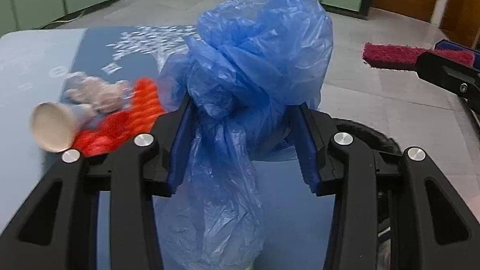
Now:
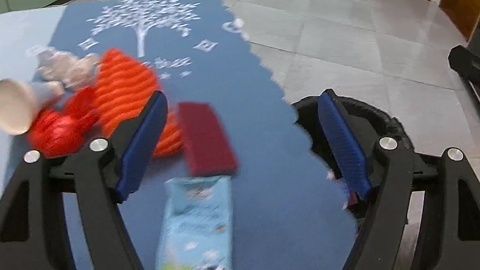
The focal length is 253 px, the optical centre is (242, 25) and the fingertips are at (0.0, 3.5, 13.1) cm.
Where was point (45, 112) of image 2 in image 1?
[83, 133]
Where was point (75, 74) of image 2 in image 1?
[106, 98]
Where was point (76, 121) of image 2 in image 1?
[113, 141]
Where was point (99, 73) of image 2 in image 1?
[132, 99]
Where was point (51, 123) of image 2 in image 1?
[90, 142]
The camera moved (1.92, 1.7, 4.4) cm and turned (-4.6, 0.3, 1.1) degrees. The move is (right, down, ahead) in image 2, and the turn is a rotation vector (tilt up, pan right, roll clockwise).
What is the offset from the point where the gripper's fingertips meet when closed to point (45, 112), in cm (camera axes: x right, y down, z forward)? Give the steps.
Match in image 1: (83, 133)
Lens distortion: too large to triangulate
Depth by eye ≈ 17.0 cm
Right of the camera ≈ -18.2 cm
Down from the camera ≈ 8.1 cm
From the fingertips = (right, down, depth) − fingertips = (-18.2, 8.1, 17.0) − (0.0, 3.5, 13.1) = (-18.2, 4.6, 3.9) cm
Between the fingers? no
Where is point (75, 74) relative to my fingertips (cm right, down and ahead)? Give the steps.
Match in image 1: (106, 98)
Lens distortion: too large to triangulate
Depth by eye ≈ 24.0 cm
Right of the camera ≈ -19.2 cm
Down from the camera ≈ 5.7 cm
From the fingertips = (right, down, depth) − fingertips = (-19.2, 5.7, 24.0) − (0.0, 3.5, 13.1) = (-19.2, 2.2, 10.9) cm
Between the fingers? no
